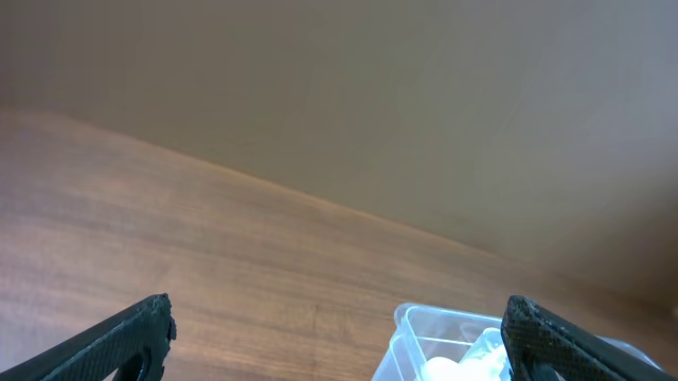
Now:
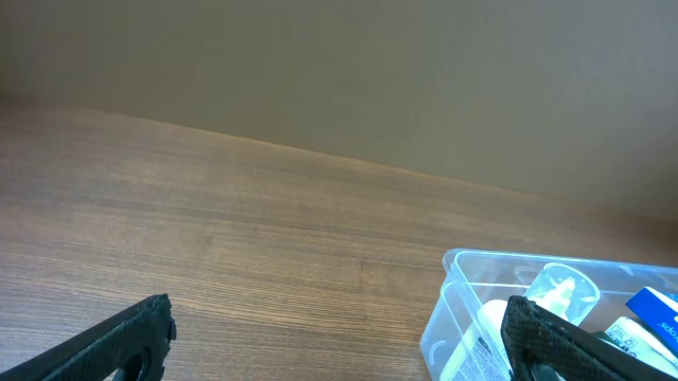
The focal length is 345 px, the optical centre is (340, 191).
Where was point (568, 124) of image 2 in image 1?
[519, 190]
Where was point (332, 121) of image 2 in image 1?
[304, 160]
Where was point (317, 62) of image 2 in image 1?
[296, 104]
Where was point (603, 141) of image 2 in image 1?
[548, 209]
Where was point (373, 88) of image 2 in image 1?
[347, 135]
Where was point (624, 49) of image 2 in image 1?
[569, 131]
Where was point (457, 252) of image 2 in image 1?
[408, 307]
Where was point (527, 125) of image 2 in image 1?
[483, 186]
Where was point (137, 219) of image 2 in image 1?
[91, 239]
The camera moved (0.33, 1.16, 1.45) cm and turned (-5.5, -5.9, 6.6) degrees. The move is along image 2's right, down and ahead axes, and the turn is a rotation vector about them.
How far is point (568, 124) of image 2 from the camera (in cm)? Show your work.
In image 1: (519, 190)
Lens distortion: small
With the camera's turn undone = (519, 190) rotated by (5.5, 5.9, -6.6) degrees = (565, 131)
Shift in y = 131 − 124 = 7 px, too small to triangulate
Depth by eye ≈ 60.7 cm
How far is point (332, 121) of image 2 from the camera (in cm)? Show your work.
In image 1: (304, 160)
Lens distortion: small
With the camera's turn undone = (304, 160) rotated by (5.5, 5.9, -6.6) degrees = (334, 129)
Shift in y = 129 − 121 = 8 px, too small to triangulate
Depth by eye ≈ 58.6 cm
